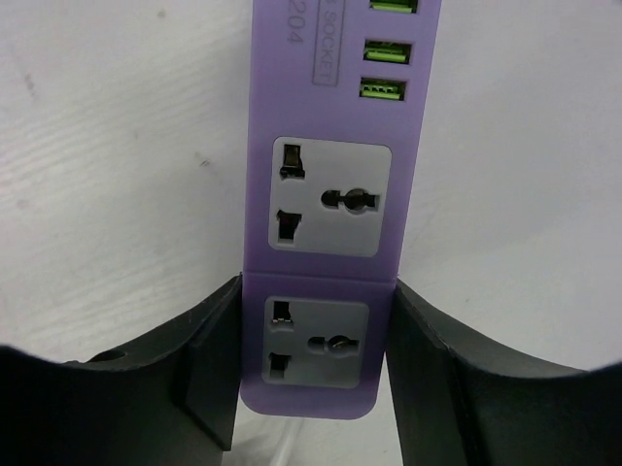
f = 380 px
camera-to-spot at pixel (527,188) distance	16.3 cm
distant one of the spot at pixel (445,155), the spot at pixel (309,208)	the spot at pixel (445,155)
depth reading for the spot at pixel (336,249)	11.4 cm
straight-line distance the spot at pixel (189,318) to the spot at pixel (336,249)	4.5 cm
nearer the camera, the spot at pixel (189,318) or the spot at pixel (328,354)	the spot at pixel (189,318)
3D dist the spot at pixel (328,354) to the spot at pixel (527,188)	11.1 cm
